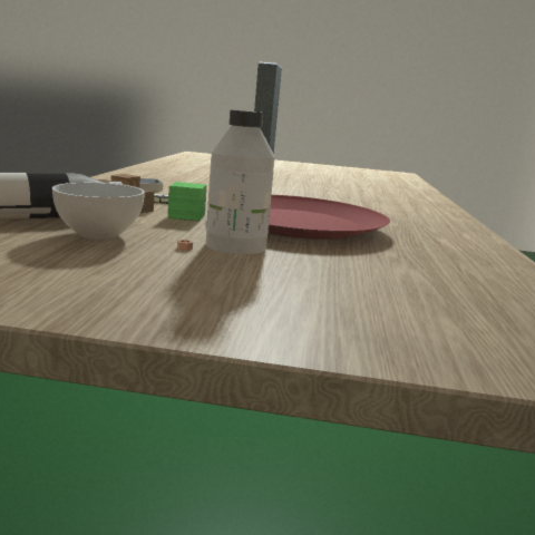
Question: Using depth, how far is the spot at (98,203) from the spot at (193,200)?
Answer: 16 centimetres

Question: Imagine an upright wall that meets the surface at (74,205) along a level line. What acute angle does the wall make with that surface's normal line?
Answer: 82°

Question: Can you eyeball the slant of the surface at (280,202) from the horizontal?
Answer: 26°

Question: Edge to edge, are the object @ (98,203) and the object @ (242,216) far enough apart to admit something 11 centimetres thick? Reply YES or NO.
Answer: NO

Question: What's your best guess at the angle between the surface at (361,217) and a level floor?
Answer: 24°

